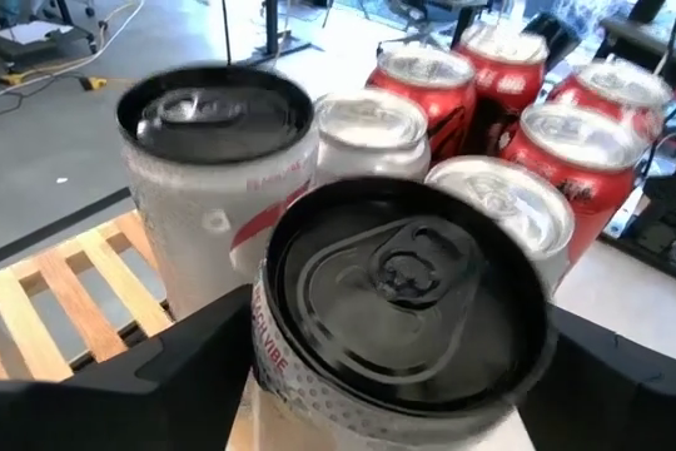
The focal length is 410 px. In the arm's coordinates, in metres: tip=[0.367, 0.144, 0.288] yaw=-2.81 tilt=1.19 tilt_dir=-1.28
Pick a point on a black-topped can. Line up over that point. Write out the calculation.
Black-topped can: pixel (214, 113)
Going straight down, the gripper lands at: (367, 300)
Gap right in the picture ≈ -0.046 m
Gap up in the picture ≈ 0.034 m
Picture right, in the arm's axes = (cos(yaw), sin(yaw)) = (cos(-2.81), sin(-2.81)) = (-0.946, -0.326)
Picture up, in the arm's axes = (-sin(yaw), cos(yaw)) = (0.326, -0.946)
Move = gap right · picture right + gap up · picture up = -0.046 · (-0.946, -0.326) + 0.034 · (0.326, -0.946) = (0.055, -0.017) m
Goal = tip + move = (0.367, 0.144) + (0.055, -0.017) = (0.422, 0.127) m
Distance to move = √(0.055² + (-0.017)²) = 0.058 m
Lined up before moving (within 0.02 m)? 0.058 ≥ 0.02, so no
